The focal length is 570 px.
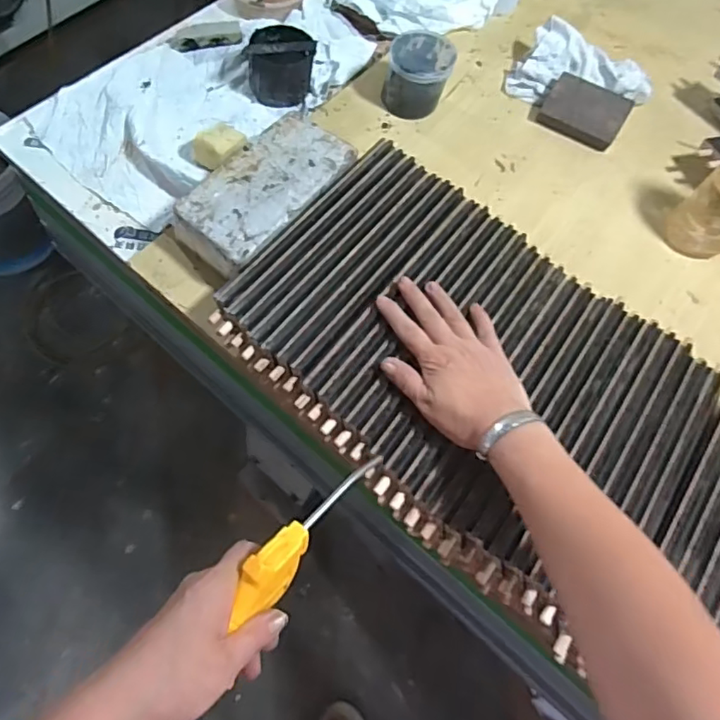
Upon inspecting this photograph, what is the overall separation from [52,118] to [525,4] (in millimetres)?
738

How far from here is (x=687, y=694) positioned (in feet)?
1.03

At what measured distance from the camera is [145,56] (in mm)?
722

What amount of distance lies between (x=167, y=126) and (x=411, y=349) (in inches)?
17.25

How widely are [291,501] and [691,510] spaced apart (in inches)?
34.28

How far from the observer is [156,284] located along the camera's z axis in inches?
22.54

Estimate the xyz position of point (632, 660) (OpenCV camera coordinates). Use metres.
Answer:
(0.133, 0.146, 0.334)

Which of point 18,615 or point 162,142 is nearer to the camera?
point 162,142

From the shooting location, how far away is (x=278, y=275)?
0.55m

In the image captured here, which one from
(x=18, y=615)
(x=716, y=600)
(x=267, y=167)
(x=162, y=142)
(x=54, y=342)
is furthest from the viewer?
(x=54, y=342)

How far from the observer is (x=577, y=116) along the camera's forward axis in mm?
738

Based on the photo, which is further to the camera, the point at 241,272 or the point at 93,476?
the point at 93,476

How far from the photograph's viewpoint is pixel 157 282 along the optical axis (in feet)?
1.88

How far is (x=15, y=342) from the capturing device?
4.767 ft

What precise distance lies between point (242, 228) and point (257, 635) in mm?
351

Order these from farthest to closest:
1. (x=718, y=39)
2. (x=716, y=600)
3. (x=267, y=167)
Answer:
(x=718, y=39) → (x=267, y=167) → (x=716, y=600)

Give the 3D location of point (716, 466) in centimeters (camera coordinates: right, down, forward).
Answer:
(30.6, 8.5, 56.3)

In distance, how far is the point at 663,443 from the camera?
56.0 cm

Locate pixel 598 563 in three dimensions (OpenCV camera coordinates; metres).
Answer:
(0.131, 0.111, 0.366)

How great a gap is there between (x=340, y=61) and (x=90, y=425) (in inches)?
41.10

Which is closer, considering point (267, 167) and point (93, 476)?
point (267, 167)

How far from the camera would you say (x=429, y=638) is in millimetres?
1297

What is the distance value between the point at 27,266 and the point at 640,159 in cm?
151.2
